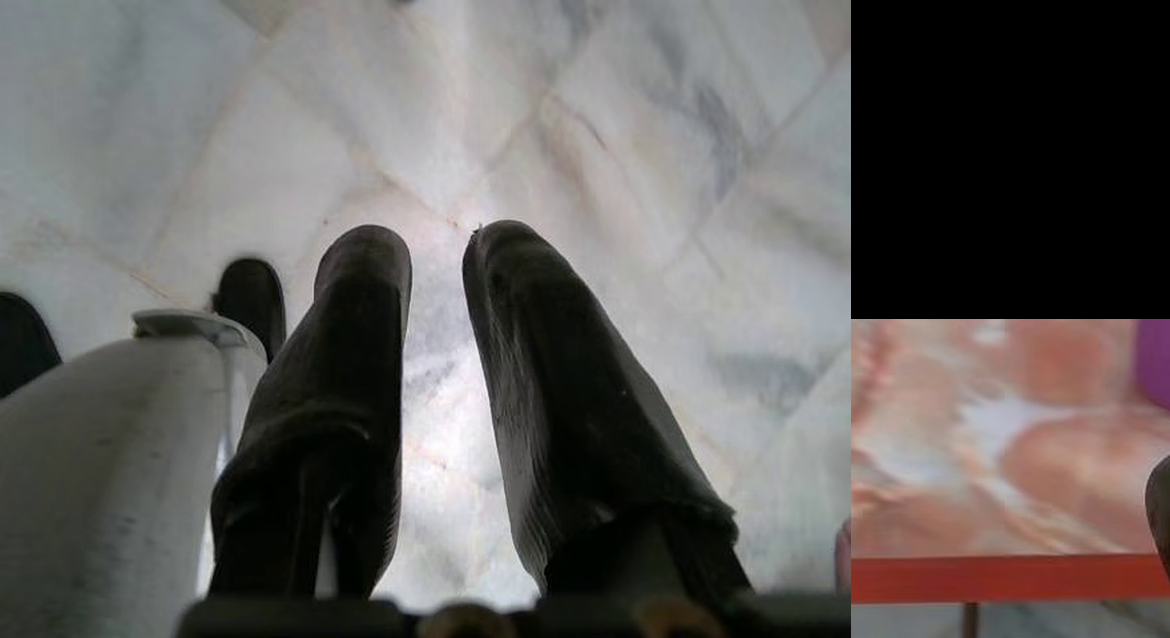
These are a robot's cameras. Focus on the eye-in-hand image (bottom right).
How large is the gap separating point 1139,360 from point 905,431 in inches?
3.44

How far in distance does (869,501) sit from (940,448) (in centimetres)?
3.3

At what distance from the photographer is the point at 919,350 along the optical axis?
0.24m

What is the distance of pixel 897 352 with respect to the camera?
0.24 meters

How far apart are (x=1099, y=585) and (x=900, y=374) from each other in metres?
0.11

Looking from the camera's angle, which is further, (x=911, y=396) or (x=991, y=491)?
(x=911, y=396)

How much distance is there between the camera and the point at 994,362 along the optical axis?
0.785ft

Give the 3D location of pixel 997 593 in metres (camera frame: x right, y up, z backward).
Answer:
(-0.004, -0.032, -0.174)

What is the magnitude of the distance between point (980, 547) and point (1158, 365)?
95mm

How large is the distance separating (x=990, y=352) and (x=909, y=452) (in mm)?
76

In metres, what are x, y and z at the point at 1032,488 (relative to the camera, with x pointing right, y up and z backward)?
(0.006, -0.002, -0.180)

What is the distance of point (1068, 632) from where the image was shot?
40.39 inches

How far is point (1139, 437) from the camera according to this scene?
0.20 metres

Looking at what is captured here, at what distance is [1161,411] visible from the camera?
21.8 cm

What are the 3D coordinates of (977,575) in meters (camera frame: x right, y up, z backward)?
(-0.009, -0.026, -0.168)

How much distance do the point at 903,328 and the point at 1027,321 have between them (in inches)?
2.21

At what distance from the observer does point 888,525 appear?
0.535 feet

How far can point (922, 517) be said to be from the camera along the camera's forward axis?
16.6cm

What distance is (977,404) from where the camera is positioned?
21.4 cm
